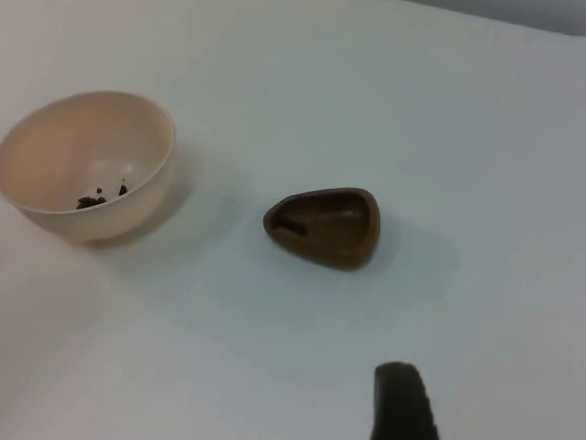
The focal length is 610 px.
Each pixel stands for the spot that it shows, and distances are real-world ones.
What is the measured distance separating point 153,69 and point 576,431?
1.769ft

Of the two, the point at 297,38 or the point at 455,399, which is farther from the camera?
the point at 297,38

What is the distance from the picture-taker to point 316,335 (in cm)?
44.1

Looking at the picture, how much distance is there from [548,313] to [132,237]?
0.331 meters

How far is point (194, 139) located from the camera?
0.602 m

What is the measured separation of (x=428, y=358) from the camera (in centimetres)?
42.4

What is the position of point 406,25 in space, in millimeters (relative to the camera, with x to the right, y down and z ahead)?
(132, -224, 721)

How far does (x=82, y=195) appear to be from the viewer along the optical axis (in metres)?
0.552

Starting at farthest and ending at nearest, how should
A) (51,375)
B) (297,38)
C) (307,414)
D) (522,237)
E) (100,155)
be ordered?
1. (297,38)
2. (100,155)
3. (522,237)
4. (51,375)
5. (307,414)

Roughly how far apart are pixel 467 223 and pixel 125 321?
0.928 ft

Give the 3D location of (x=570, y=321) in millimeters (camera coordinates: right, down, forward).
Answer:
(198, 72, 438)

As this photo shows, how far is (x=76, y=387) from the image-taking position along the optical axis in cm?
42.7

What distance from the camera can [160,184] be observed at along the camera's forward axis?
1.584 feet

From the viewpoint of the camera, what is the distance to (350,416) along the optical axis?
399 millimetres

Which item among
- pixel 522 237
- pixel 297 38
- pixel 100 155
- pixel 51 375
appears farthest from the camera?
pixel 297 38

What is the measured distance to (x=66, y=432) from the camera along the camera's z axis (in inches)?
15.93

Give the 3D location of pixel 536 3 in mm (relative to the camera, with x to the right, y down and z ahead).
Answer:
(278, -247, 714)

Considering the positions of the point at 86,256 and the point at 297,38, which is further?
the point at 297,38

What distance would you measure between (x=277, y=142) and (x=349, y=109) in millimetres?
85

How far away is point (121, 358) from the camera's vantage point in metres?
0.440

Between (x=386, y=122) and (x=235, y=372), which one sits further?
(x=386, y=122)

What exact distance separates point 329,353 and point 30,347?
0.714 ft

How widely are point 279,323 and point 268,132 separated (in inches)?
8.75
